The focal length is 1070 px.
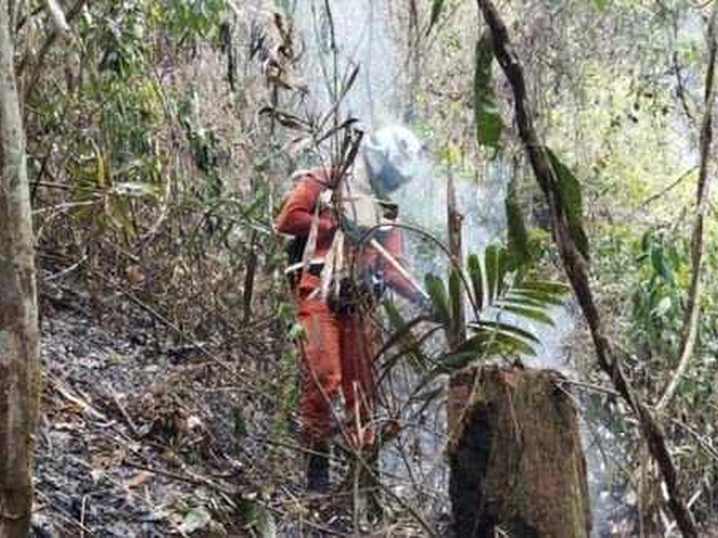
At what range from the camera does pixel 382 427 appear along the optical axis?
3754mm

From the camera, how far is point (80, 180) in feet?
13.8

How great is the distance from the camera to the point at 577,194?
7.82 feet

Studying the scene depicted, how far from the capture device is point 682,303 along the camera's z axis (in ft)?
17.9

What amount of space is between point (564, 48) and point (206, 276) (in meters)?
3.64

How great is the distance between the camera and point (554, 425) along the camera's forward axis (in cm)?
294

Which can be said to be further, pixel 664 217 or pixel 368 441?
pixel 664 217

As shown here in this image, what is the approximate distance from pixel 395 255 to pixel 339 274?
0.96 metres

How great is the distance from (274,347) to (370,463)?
1.47m

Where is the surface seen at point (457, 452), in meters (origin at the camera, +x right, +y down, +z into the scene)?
(0.29, 0.53, 3.13)

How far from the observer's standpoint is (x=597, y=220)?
774cm

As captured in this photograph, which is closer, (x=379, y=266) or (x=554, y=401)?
(x=554, y=401)

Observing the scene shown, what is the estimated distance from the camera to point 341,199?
3.49 m

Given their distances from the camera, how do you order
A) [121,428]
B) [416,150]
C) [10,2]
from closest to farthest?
[10,2], [121,428], [416,150]

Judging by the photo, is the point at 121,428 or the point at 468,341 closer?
the point at 468,341

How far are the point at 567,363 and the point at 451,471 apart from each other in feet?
13.9

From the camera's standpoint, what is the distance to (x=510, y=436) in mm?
2941

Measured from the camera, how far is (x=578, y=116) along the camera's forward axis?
27.4 feet

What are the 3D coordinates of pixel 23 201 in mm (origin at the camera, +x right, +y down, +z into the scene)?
(-670, -135, 2124)

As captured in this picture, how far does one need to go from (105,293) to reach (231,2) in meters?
1.65

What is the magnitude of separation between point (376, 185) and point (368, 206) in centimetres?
34

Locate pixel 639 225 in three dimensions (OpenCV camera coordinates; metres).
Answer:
(2.38, -0.37, 9.18)

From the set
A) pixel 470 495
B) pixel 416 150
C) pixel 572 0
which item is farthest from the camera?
pixel 572 0
